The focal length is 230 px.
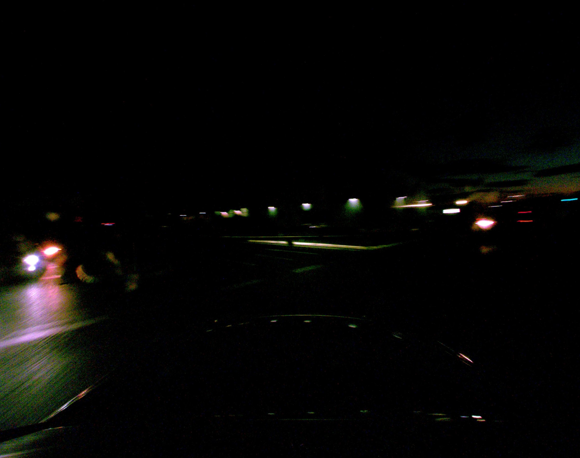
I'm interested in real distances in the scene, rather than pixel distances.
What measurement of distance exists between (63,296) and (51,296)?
1.02ft

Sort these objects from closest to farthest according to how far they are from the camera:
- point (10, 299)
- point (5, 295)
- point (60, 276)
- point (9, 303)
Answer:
point (9, 303), point (10, 299), point (5, 295), point (60, 276)

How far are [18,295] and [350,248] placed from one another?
1337cm

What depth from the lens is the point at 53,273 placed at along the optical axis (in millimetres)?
10872

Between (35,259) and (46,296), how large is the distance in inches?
207

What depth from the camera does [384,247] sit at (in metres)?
13.6

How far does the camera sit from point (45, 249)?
431 inches

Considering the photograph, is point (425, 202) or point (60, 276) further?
point (425, 202)

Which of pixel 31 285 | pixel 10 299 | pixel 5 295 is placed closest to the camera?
pixel 10 299

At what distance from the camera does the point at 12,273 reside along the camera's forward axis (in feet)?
30.5

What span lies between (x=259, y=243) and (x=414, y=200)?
47867 mm

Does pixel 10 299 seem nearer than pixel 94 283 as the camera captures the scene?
Yes

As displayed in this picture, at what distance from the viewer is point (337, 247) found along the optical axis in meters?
14.2

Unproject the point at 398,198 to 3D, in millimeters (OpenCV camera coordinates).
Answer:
(21028, -5681, 43362)

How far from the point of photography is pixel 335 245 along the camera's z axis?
578 inches

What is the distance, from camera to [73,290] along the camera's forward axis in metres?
7.01

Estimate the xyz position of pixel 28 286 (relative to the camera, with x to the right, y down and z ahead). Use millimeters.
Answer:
(-8790, 1912, 8071)

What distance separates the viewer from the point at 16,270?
9.28 meters

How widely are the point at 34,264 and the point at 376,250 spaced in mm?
15370

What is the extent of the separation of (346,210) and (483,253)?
36749 mm

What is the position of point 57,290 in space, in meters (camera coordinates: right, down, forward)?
(-6.96, 1.83, 7.18)

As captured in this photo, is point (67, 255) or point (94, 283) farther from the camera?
point (67, 255)

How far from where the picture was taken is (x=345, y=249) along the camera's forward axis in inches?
514
